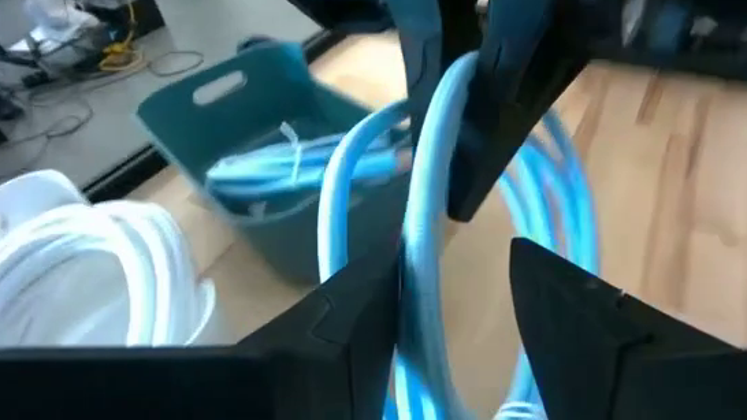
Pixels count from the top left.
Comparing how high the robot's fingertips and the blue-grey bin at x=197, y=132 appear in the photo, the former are lower.
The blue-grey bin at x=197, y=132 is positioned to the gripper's left.
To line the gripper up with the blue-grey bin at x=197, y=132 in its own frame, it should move 18.6cm left and 3.1cm down.
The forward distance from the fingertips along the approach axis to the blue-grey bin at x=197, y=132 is 24.8cm.
